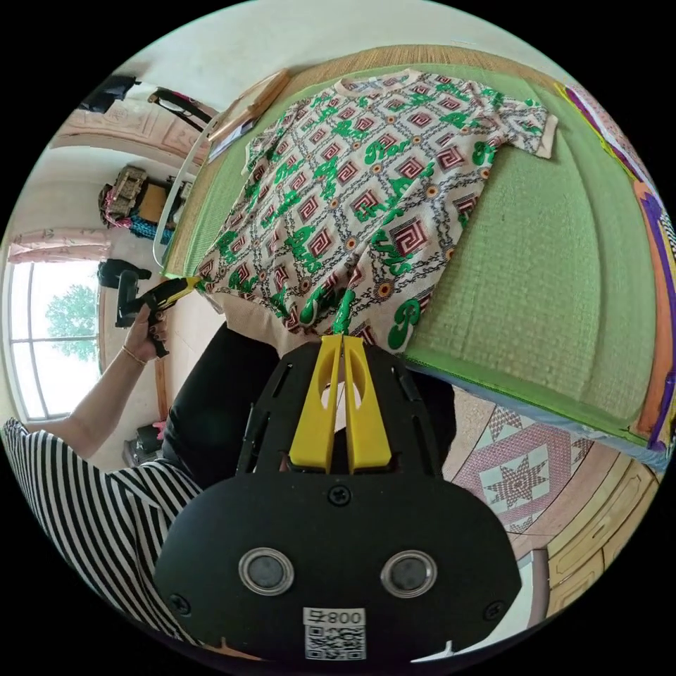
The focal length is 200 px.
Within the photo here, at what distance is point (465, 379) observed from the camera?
195 millimetres

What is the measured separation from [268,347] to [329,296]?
0.434 feet

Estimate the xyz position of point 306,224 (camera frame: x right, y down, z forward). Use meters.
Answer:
(-0.057, -0.202, 0.297)

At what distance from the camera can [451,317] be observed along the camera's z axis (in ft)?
0.675

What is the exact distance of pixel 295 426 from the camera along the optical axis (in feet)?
0.225

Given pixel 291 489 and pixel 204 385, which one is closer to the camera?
pixel 291 489

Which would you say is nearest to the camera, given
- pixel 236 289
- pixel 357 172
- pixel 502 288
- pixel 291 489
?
pixel 291 489

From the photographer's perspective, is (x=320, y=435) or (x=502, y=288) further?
(x=502, y=288)

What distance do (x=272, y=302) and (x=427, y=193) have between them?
0.281 m

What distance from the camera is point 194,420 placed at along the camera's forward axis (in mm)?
269

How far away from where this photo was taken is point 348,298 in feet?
0.760

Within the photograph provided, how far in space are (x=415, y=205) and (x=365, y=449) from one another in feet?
0.890

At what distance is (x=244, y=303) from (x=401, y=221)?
271 mm

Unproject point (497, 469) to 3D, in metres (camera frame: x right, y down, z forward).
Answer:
(0.713, 0.565, 0.610)

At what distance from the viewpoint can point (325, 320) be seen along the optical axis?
0.266 metres

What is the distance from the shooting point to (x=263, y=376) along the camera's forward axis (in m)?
0.297

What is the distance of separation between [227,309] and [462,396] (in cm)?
84.8

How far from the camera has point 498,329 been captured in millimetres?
180

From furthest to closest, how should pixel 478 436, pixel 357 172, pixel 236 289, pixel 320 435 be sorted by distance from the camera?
pixel 478 436 → pixel 236 289 → pixel 357 172 → pixel 320 435

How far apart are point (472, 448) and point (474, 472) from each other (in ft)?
0.457

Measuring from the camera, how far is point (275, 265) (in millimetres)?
317

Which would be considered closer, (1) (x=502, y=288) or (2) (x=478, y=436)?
(1) (x=502, y=288)

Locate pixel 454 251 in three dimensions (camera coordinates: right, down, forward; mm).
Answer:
(140, -114, 203)
